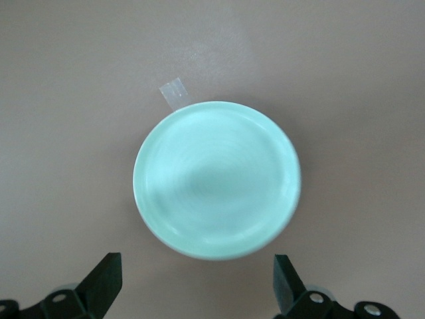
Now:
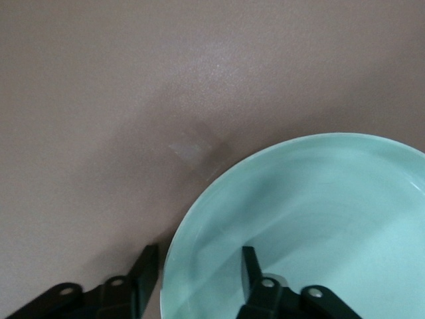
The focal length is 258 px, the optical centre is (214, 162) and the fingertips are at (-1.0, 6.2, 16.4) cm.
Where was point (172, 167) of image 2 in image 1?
[157, 99]
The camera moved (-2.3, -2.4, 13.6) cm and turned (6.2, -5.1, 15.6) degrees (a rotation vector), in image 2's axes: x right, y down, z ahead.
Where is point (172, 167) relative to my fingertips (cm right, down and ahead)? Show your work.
Match in image 1: (157, 99)
Lens distortion: small
With the camera's turn undone = (157, 99) rotated by (-6.2, 5.1, -15.6) degrees = (171, 142)
Parallax in y = 142 - 167 = -25 px
Pixels from centre = 142 - 162 = -20 px
Depth = (focal length * move down - pixels from centre * move ahead) / parallax = (258 * (-2.4) - (-20) * 13.6) / (-25) = (-619.2 - (-272)) / (-25) = -347.2 / (-25) = 13.9 cm
Right of the camera = (x - centre x) * depth / focal length = (172 - 214) * 13.9 / 258 = -2.3 cm
Down from the camera = (y - centre y) * depth / focal length = (167 - 162) * 13.9 / 258 = 0.3 cm
Offset = (right, down, depth) - fingertips = (-2.3, 0.3, 13.9) - (-1.0, 6.2, 16.4) = (-1.3, -5.9, -2.5) cm
Between the fingers? no
